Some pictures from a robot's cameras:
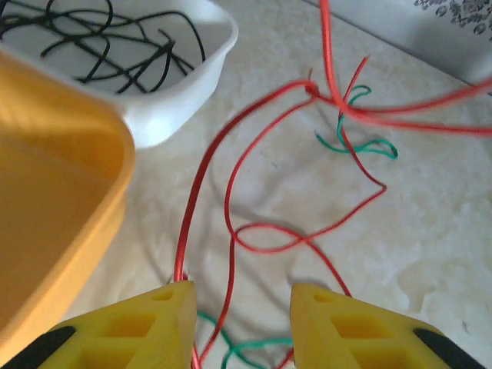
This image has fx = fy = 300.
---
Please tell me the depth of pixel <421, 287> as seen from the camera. about 22.7 cm
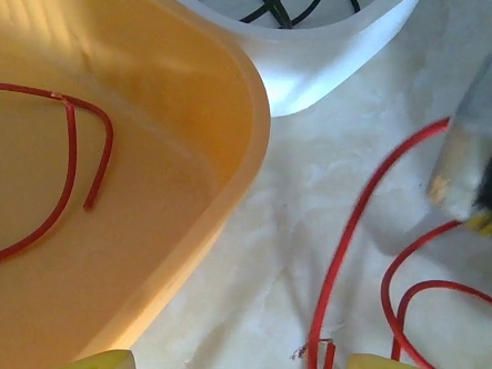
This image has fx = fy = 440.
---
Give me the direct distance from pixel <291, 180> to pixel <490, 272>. about 9.7 cm
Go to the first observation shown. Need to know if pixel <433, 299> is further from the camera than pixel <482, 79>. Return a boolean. false
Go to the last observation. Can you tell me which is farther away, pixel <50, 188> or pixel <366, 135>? pixel <366, 135>
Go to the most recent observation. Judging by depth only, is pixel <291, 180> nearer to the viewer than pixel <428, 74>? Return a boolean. true
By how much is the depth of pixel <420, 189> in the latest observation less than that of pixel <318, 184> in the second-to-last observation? 5.4 cm
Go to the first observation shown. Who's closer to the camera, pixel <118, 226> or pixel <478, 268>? pixel <118, 226>
